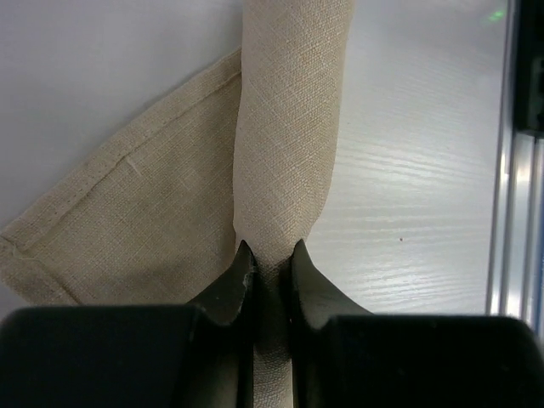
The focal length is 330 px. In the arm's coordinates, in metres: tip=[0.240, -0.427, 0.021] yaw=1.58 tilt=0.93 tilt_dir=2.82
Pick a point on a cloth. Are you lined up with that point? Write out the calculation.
Cloth: pixel (274, 115)
Spot straight below the gripper: (262, 243)
Error right in the picture ≈ -0.008 m (measured parallel to the ground, though from here the point appears right of the landing spot)
Error up in the picture ≈ 0.053 m
Picture right, in the arm's axes = (cos(yaw), sin(yaw)) = (cos(1.58), sin(1.58)) = (-0.009, 1.000)
Picture up, in the arm's axes = (-sin(yaw), cos(yaw)) = (-1.000, -0.009)
Move = error right * picture right + error up * picture up = -0.008 * (-0.009, 1.000) + 0.053 * (-1.000, -0.009) = (-0.053, -0.008) m
Target = tip + move = (0.240, -0.427) + (-0.053, -0.008) = (0.187, -0.435) m
Length of the move = sqrt((-0.053)^2 + (-0.008)^2) = 0.054 m
Lined up (within 0.02 m)? 0.054 >= 0.02, so no
